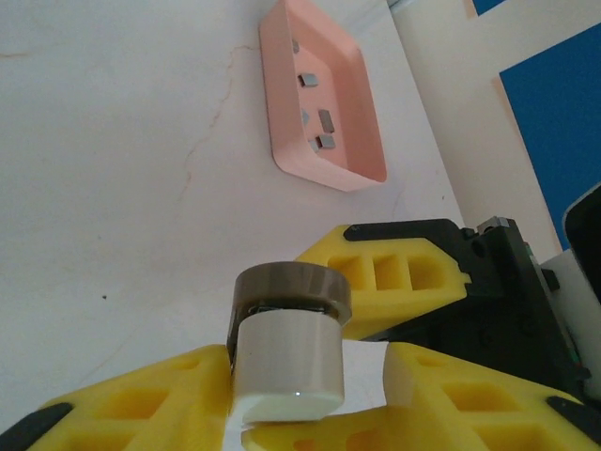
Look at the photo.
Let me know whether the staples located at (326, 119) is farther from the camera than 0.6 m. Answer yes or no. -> no
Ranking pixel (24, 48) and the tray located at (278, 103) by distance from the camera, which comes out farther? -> The more distant is the tray located at (278, 103).
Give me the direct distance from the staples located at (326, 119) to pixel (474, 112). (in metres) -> ~0.421 m
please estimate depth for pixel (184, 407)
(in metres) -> Depth: 0.063 m.
